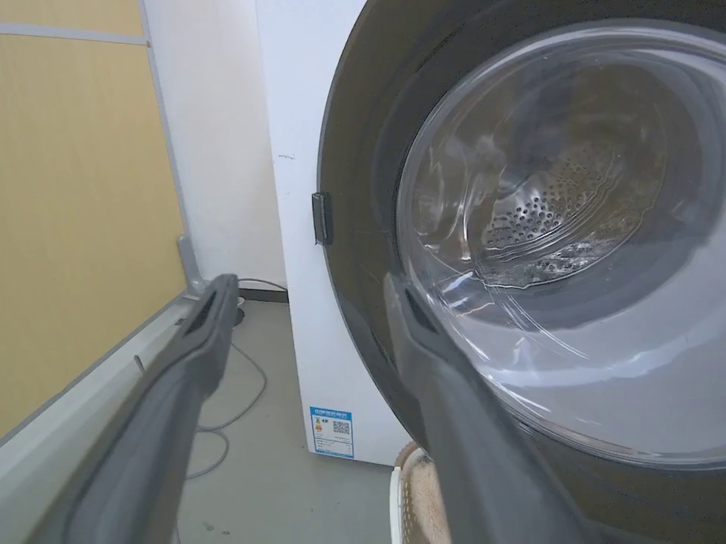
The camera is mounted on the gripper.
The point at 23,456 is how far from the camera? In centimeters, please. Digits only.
65.2
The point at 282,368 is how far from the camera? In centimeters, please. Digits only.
90.6
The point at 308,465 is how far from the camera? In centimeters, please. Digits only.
67.3
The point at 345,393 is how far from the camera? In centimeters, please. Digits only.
57.5
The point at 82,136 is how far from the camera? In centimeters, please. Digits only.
70.9
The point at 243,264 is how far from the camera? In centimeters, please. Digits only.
114.1
